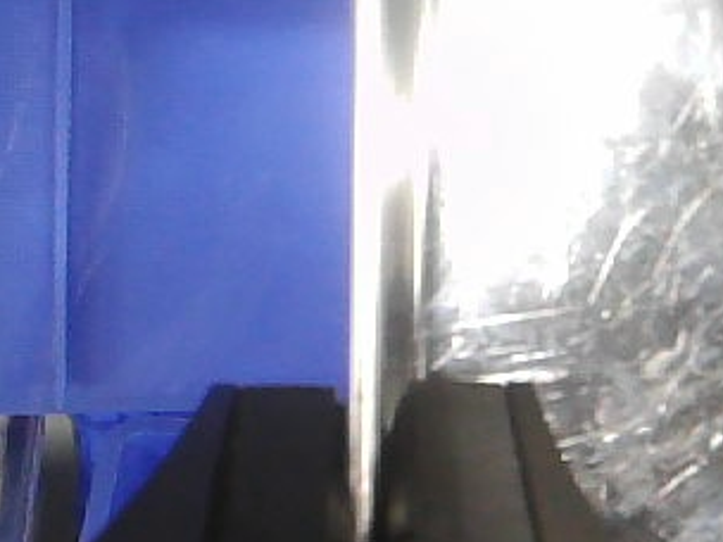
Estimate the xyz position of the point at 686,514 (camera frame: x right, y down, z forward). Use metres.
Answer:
(0.046, 0.034, 0.175)

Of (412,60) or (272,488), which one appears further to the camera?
(412,60)

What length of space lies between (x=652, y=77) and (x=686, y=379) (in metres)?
0.043

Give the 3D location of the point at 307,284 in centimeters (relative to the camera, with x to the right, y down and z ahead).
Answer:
(-1.5, 0.4, 33.5)

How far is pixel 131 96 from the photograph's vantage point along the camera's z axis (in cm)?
27.8

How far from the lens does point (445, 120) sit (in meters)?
0.155

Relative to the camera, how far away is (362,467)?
0.109m

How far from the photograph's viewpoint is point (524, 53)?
0.156 metres

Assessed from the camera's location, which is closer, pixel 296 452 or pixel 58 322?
pixel 296 452

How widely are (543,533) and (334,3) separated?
191 millimetres

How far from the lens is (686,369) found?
0.558ft

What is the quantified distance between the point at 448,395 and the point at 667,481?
0.073 meters

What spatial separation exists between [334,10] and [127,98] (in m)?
0.054

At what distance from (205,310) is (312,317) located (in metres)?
0.031

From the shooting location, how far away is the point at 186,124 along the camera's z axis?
0.287m

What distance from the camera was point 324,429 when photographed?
0.112 meters

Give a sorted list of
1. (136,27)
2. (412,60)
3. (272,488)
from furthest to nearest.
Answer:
(136,27)
(412,60)
(272,488)

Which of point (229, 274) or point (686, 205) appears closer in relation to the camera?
point (686, 205)

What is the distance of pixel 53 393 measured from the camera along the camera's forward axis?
344 millimetres

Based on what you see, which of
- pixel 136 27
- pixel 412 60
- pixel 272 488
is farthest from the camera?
pixel 136 27

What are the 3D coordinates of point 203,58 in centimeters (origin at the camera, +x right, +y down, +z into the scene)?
(-3.7, -5.0, 27.2)

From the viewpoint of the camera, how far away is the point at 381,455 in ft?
0.366

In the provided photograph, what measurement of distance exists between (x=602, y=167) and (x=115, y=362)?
0.211 metres
